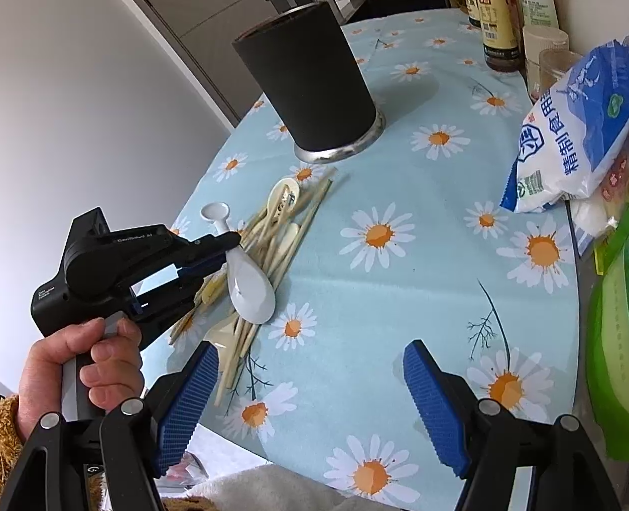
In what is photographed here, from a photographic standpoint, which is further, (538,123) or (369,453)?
(538,123)

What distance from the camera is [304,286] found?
0.847 ft

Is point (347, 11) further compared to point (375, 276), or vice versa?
point (347, 11)

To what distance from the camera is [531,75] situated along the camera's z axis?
22.9 centimetres

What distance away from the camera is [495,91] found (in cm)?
29.3

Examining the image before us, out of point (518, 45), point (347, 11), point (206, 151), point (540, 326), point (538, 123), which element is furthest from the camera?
point (206, 151)

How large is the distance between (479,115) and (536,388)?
0.920 ft

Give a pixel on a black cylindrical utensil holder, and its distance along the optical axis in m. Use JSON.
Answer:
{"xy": [311, 86], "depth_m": 0.267}

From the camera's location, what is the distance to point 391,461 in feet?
0.510

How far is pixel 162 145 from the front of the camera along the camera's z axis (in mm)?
1428

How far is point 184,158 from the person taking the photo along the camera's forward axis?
1.565m

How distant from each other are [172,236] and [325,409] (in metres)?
0.170

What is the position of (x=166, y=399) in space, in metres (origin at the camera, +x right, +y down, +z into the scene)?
(-0.042, 0.041, 0.073)

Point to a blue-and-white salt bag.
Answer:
[578,136]

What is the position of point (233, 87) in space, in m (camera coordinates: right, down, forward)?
(-0.455, -0.963, 1.525)

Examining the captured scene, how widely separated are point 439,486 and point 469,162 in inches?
10.37

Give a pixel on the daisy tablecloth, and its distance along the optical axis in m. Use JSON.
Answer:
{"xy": [412, 261], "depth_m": 0.228}

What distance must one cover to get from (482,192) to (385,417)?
0.637ft

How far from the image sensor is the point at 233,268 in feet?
0.837

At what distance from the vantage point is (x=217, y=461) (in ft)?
3.548
